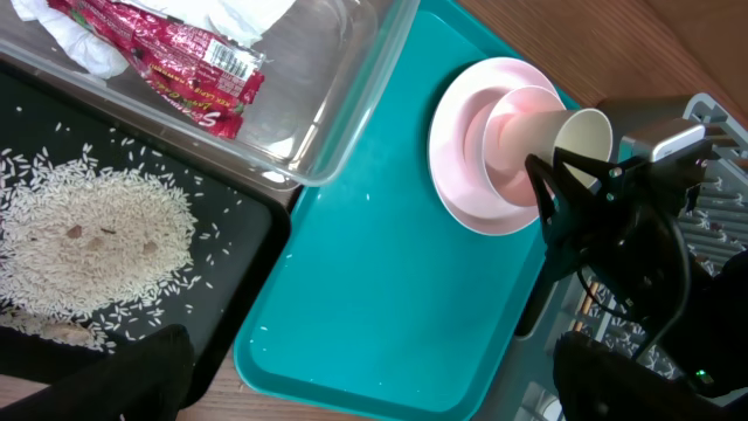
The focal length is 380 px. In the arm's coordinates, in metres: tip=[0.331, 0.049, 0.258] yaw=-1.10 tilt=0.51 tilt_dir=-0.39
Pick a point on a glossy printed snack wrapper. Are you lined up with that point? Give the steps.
Glossy printed snack wrapper: at (201, 71)
Where the gripper would land: (258, 212)
Offset right in the image ≈ -0.040 m
Offset up in the image ≈ 0.108 m
Image right, in the arm's axes = (cos(yaw), sin(yaw)) = (cos(-1.10), sin(-1.10)) = (0.454, -0.891)
Image up, in the arm's axes = (-sin(yaw), cos(yaw)) = (0.891, 0.454)
Move = offset right · image right + offset up · image up = -0.040 · (0.454, -0.891) + 0.108 · (0.891, 0.454) = (0.078, 0.085) m
Target = tip + move = (0.331, 0.049) + (0.078, 0.085) = (0.409, 0.134) m
Distance to move = √(0.078² + 0.085²) = 0.115 m
Lined up (within 0.02 m)? 0.115 ≥ 0.02, so no
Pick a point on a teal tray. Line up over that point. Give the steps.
Teal tray: at (378, 329)
Where the gripper would land: (258, 212)
Offset right in the image ≈ 0.117 m
Offset up in the image ≈ -0.129 m
Image right, in the arm's axes = (cos(yaw), sin(yaw)) = (cos(-1.10), sin(-1.10)) = (0.454, -0.891)
Image up, in the arm's axes = (-sin(yaw), cos(yaw)) = (0.891, 0.454)
Move = offset right · image right + offset up · image up = 0.117 · (0.454, -0.891) + (-0.129) · (0.891, 0.454) = (-0.062, -0.163) m
Target = tip + move = (0.331, 0.049) + (-0.062, -0.163) = (0.269, -0.114) m
Distance to move = √((-0.062)² + (-0.163)²) = 0.174 m
Lined up already (within 0.02 m)? 0.174 ≥ 0.02, so no
